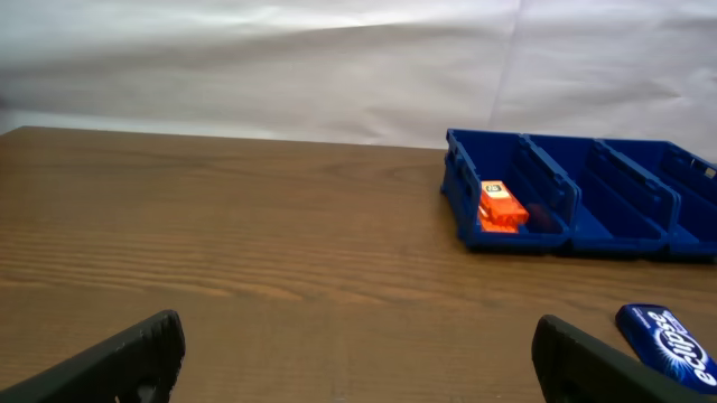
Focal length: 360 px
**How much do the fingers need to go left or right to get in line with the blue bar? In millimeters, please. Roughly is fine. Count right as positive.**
230

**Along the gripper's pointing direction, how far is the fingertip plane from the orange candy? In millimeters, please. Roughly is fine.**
282

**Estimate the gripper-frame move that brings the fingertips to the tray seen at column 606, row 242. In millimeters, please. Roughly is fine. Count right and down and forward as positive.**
245, 127, 257

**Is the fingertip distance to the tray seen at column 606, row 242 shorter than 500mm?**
yes

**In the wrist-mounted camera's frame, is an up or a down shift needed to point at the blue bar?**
down

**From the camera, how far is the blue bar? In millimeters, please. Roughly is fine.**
270

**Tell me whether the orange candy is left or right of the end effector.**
right

